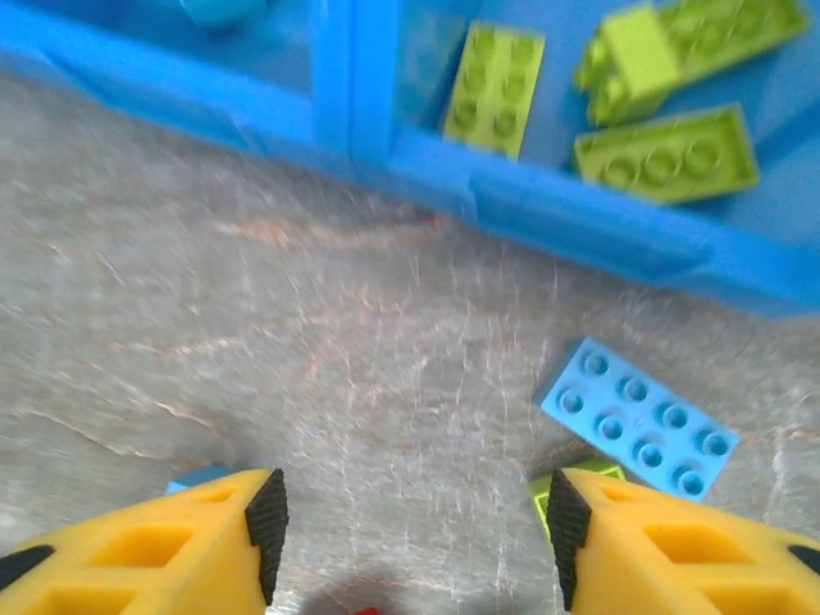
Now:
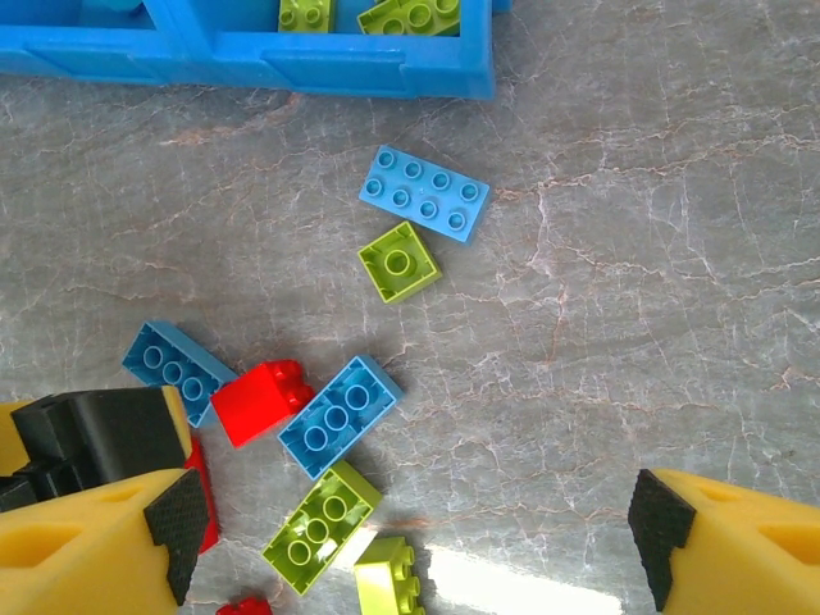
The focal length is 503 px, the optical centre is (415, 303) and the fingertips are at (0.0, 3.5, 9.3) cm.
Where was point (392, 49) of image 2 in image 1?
[691, 239]
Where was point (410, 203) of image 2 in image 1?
[622, 436]
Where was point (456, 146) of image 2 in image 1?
[670, 348]
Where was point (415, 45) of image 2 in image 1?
[724, 243]
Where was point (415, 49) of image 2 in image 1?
[725, 249]
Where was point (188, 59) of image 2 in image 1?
[342, 154]
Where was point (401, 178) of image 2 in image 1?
[613, 397]
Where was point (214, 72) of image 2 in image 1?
[364, 175]
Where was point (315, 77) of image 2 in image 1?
[523, 221]
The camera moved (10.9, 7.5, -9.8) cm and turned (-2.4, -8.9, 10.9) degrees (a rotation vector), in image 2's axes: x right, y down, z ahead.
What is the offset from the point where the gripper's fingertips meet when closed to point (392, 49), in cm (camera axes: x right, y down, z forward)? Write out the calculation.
Same point in image 1: (691, 239)
Lens distortion: small
Corrected for the turn = (691, 239) rotated by (2.4, 8.9, -10.9) degrees = (784, 145)
Parallax in x = 784 − 392 = 392 px
Pixels from centre = 784 − 415 = 369 px
Depth = (focal length × move right − pixels from centre × move ahead) ÷ parallax = (503 × 10.9 − 369 × (-9.8)) ÷ 392 = (5482.7 − (-3616.2)) ÷ 392 = 9098.9 ÷ 392 = 23.2 cm
Right of the camera = (x − centre x) × depth ÷ focal length = (392 − 415) × 23.2 ÷ 503 = -1.1 cm
Down from the camera = (y − centre y) × depth ÷ focal length = (49 − 303) × 23.2 ÷ 503 = -11.7 cm
Offset = (right, down, depth) − fingertips = (-1.1, -11.7, 23.2) − (0.0, 3.5, 9.3) = (-1.1, -15.2, 13.9) cm
If I closed now, would that point be between the fingertips? no
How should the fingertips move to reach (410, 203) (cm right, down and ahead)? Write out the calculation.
Same point in image 1: (622, 436)
Lens distortion: small
Corrected for the turn = (622, 436) rotated by (2.4, 8.9, -10.9) degrees = (740, 372)
Parallax in x = 740 − 410 = 330 px
Pixels from centre = 740 − 415 = 325 px
Depth = (focal length × move right − pixels from centre × move ahead) ÷ parallax = (503 × 10.9 − 325 × (-9.8)) ÷ 330 = (5482.7 − (-3185)) ÷ 330 = 8667.7 ÷ 330 = 26.3 cm
Right of the camera = (x − centre x) × depth ÷ focal length = (410 − 415) × 26.3 ÷ 503 = -0.3 cm
Down from the camera = (y − centre y) × depth ÷ focal length = (203 − 303) × 26.3 ÷ 503 = -5.2 cm
Offset = (right, down, depth) − fingertips = (-0.3, -5.2, 26.3) − (0.0, 3.5, 9.3) = (-0.3, -8.7, 17.0) cm
If I closed now, would that point be between the fingertips? no
